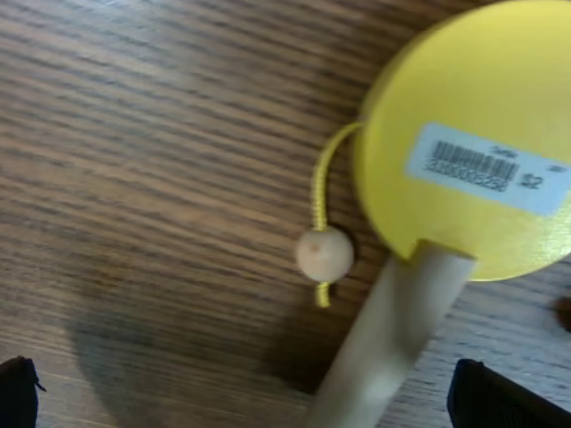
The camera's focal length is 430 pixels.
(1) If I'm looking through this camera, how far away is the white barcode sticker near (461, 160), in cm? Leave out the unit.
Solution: 7.5
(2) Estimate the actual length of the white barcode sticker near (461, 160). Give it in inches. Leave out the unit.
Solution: 1.2
